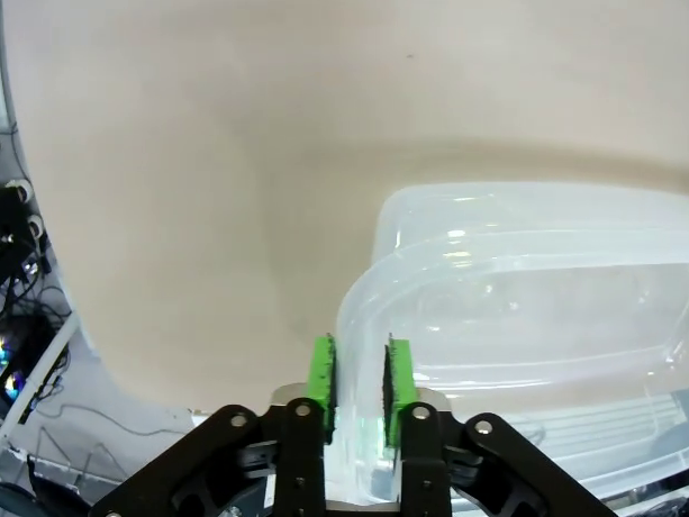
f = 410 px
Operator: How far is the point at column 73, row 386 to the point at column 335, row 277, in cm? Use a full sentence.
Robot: Between the point at column 73, row 386 and the point at column 335, row 277, the distance is 219.2 centimetres.
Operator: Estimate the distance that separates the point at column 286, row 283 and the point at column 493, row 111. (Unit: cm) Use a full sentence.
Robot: The distance separating the point at column 286, row 283 and the point at column 493, row 111 is roughly 15.1 centimetres.
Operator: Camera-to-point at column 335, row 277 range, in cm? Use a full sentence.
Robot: The distance between the camera and the point at column 335, row 277 comes out to 23.8 centimetres.
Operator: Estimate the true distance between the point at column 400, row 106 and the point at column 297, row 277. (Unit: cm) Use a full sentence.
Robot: A string stretched from the point at column 400, row 106 to the point at column 297, row 277 would measure 11.4 centimetres.
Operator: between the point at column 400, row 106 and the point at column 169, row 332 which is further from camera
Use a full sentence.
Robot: Of the two, the point at column 400, row 106 and the point at column 169, row 332, the farther is the point at column 169, row 332.
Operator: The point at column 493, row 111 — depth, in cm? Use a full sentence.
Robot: From where the picture was taken, the point at column 493, row 111 is about 18.3 centimetres away.
